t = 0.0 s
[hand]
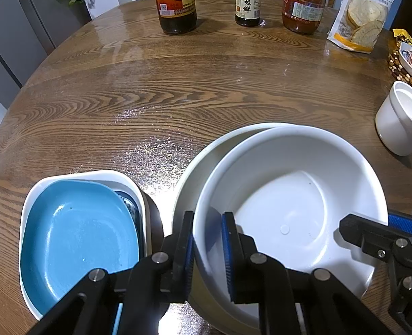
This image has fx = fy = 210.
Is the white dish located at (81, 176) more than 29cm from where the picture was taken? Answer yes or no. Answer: No.
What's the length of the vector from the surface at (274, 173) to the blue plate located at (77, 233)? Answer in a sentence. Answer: I'd say 17.4cm.
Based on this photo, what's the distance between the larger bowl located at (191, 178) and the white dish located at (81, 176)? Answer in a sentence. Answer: I'd say 11.0cm.
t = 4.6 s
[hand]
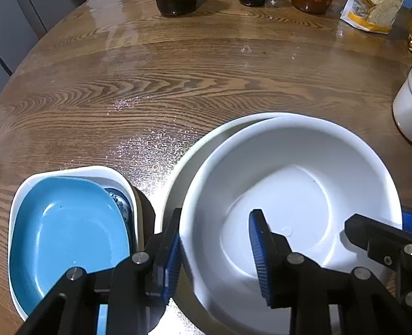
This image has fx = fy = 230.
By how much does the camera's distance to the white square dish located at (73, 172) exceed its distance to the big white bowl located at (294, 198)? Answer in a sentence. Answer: The gap is 2.7cm.
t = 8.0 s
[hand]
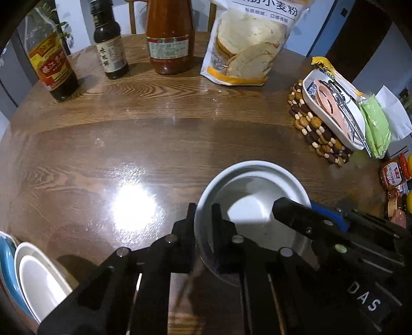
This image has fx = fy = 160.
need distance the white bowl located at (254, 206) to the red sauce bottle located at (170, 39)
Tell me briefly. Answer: Roughly 22.6cm.
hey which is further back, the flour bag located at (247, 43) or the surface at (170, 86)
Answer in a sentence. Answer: The surface at (170, 86) lies farther out.
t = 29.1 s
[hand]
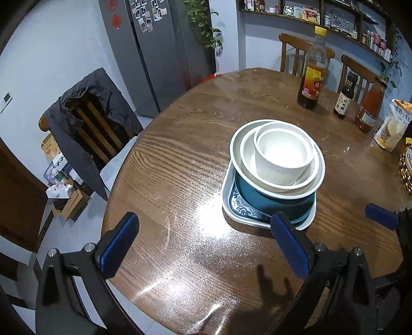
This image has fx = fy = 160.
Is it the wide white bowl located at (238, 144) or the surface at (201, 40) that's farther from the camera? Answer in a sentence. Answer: I think the surface at (201, 40).
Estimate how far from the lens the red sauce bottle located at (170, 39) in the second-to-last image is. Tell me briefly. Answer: Somewhere near 15.4cm.
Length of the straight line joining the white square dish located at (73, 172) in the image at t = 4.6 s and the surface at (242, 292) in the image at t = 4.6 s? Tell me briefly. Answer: 15.6cm
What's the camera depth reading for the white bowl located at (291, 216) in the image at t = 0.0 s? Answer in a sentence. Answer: I'd say 13.5cm.
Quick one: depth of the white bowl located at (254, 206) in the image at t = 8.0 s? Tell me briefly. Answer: 13.4cm, roughly.
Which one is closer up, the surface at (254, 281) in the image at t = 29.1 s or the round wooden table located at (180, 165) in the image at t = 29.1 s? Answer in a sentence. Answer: That would be the surface at (254, 281) in the image at t = 29.1 s.
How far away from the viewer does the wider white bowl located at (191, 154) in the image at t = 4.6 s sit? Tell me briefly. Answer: 12.7cm, roughly.
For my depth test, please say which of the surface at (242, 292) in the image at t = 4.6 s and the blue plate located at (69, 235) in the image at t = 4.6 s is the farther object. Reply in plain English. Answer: Farther: the blue plate located at (69, 235) in the image at t = 4.6 s
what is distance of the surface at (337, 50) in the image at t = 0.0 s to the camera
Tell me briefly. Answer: Maybe 27.3cm.
